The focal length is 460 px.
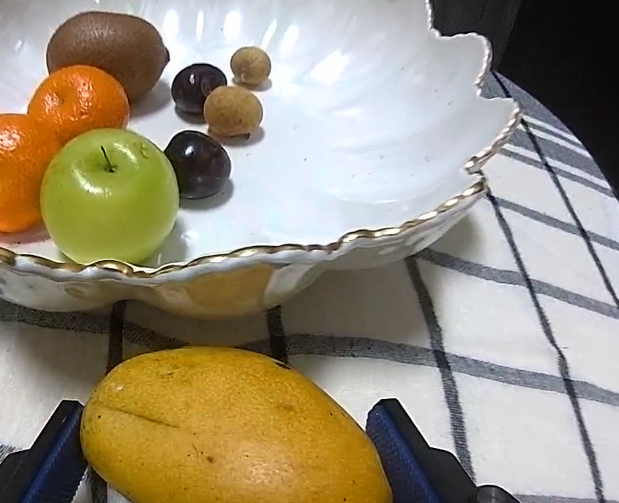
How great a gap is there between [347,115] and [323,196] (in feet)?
0.220

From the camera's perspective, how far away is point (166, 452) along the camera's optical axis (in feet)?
0.278

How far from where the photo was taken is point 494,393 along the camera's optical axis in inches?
6.26

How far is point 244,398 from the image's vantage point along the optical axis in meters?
0.093

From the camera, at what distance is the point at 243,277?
97mm

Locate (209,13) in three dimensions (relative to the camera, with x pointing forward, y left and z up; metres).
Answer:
(0.268, 0.060, 0.158)

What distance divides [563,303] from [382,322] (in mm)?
97

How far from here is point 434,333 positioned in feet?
0.565

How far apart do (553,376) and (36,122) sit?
0.749ft

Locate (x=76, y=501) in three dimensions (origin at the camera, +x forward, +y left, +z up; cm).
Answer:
(10.8, 6.7, -7.5)

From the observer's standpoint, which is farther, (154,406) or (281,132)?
(281,132)

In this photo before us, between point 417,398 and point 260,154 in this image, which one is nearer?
point 417,398

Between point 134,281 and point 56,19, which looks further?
point 56,19

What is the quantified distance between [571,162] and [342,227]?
207 millimetres

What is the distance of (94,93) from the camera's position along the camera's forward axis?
0.550ft

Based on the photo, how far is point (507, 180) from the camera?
0.247 meters

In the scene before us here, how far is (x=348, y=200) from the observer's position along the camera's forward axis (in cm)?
19.3

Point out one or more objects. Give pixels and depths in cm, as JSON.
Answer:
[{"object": "mango", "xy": [237, 463], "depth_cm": 8.2}]
